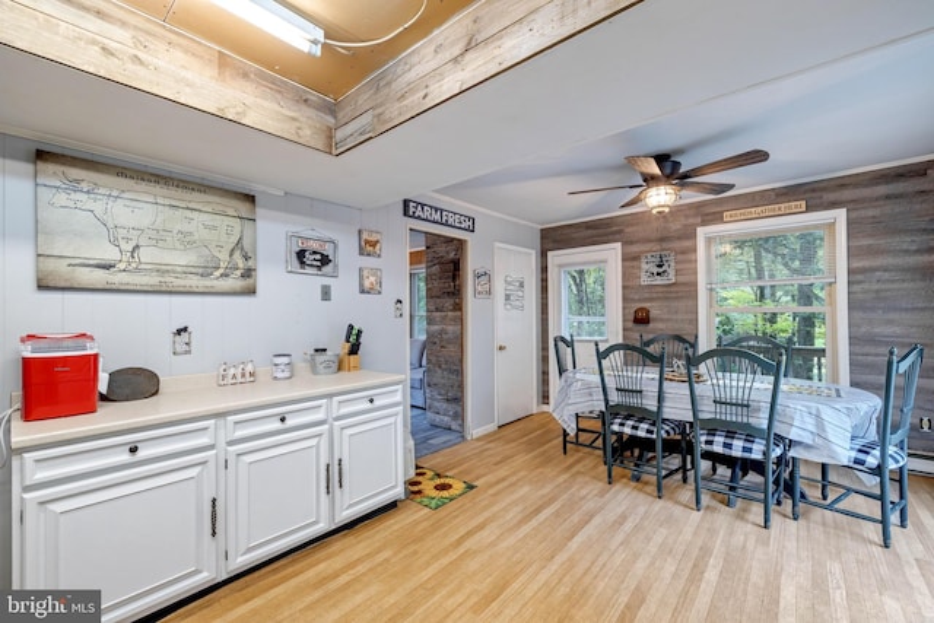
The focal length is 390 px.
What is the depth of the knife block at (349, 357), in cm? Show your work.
Edge pixels: (349, 342), (349, 372)
True size ≈ 21.4 cm
Size in pixels = 372 - 342 = 30 px
Depth = focal length · true size / size in pixels = 390 · 21.4 / 30 = 278.2 cm
